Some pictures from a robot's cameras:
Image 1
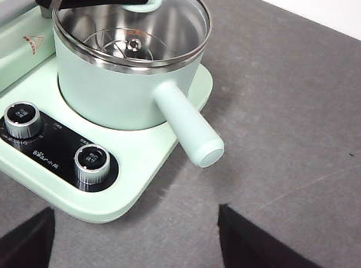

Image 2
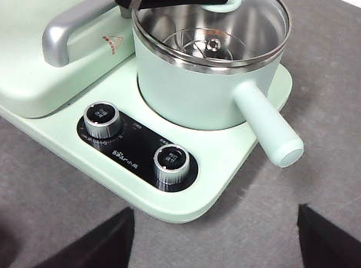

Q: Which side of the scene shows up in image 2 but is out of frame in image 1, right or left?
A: left
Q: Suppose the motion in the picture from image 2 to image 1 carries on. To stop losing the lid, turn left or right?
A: left
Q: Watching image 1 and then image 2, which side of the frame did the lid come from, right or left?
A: left
